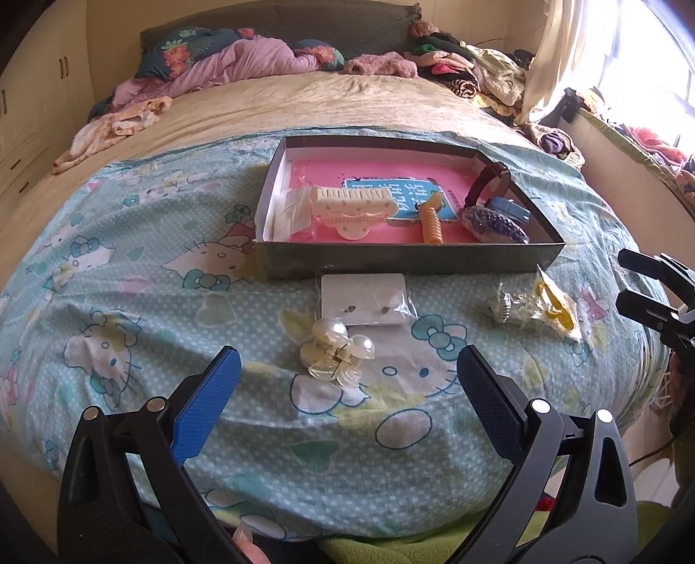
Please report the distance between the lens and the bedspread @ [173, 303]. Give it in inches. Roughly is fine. 7
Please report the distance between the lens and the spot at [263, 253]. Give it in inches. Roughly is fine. 7
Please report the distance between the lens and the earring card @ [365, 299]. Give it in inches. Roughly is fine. 8
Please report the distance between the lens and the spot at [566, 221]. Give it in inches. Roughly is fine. 12
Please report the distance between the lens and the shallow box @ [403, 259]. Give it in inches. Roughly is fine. 8
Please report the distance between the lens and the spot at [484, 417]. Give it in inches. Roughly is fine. 3
